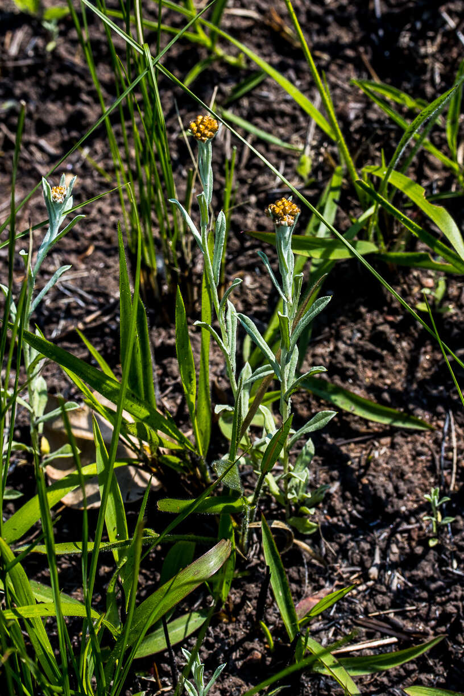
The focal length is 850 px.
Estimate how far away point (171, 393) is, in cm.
43.8
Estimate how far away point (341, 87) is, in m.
0.530
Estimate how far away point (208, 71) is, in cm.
54.4
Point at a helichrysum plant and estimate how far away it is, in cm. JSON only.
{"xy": [273, 363], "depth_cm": 33.2}
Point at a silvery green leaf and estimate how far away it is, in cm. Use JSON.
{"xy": [218, 245], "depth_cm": 34.0}
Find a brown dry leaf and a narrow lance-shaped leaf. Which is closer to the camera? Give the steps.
Brown dry leaf: pixel (87, 449), depth: about 41.4 cm
Narrow lance-shaped leaf: pixel (185, 356), depth: about 35.7 cm
Depths: 35.7 < 41.4
Closer: narrow lance-shaped leaf
